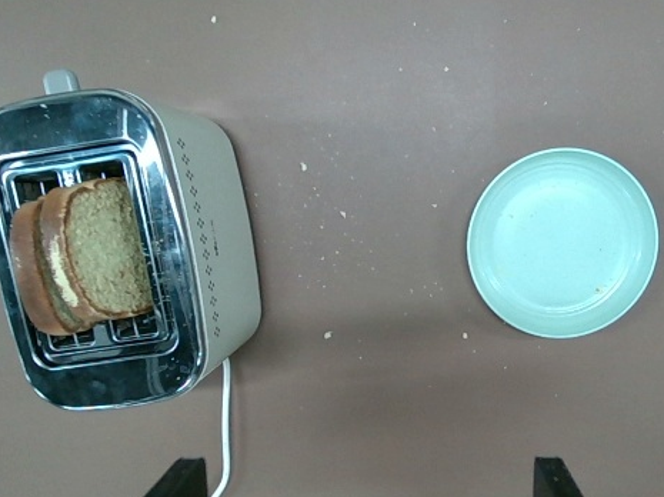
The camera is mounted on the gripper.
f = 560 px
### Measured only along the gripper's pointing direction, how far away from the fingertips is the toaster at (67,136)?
Roughly 0.258 m ahead of the tips.

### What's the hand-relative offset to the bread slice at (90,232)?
I'd say 0.220 m to the left, 0.062 m up and 0.240 m forward.

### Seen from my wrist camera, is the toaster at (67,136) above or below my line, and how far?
Nudge it 0.133 m up.

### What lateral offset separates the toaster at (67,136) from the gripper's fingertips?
0.244 m to the left to line up with the toaster at (67,136).

